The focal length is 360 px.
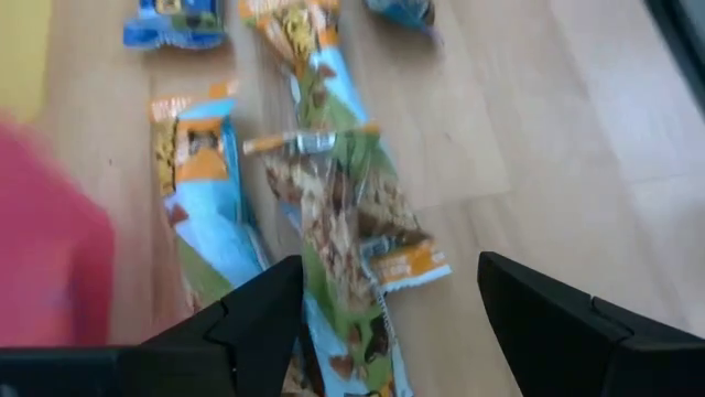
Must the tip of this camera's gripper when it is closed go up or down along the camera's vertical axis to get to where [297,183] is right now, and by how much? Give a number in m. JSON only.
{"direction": "up", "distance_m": 0.025}

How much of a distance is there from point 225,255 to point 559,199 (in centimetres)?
13.4

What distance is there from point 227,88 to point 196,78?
1.6 centimetres

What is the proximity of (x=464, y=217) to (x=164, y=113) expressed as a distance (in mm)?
129

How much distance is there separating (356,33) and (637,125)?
0.136m

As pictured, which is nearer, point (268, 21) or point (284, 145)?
point (284, 145)

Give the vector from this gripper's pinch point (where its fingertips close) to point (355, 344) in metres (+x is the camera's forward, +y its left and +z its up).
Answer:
(-0.002, 0.010, -0.024)

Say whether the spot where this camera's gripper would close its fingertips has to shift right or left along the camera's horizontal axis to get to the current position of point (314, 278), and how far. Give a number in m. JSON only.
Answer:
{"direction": "left", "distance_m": 0.023}

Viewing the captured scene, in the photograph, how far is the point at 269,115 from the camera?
0.522 feet

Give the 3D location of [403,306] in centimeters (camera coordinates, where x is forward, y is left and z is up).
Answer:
(13.5, -1.8, -3.9)

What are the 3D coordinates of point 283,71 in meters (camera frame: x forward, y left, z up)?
(0.163, 0.033, 0.060)

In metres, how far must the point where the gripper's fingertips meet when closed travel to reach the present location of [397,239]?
0.023

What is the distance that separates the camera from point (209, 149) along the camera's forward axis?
0.442 feet

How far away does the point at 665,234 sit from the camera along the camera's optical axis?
144 mm

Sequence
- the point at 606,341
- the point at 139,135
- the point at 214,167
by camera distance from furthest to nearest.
the point at 139,135
the point at 214,167
the point at 606,341

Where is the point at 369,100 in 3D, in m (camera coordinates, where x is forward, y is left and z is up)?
(0.162, -0.006, 0.046)

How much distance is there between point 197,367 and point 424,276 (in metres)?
0.094

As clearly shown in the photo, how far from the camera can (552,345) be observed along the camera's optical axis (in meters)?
0.073

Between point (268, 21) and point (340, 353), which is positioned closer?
point (340, 353)

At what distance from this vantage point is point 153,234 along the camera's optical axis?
0.466ft

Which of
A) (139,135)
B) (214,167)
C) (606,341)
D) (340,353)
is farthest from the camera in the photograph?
(139,135)

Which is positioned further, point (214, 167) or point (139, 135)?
point (139, 135)

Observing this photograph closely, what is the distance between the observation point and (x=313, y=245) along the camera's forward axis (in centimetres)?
11.1

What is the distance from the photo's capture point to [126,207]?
0.145m

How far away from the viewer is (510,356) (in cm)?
9.0

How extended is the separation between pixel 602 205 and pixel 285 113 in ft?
0.462

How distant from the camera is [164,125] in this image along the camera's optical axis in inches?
5.50
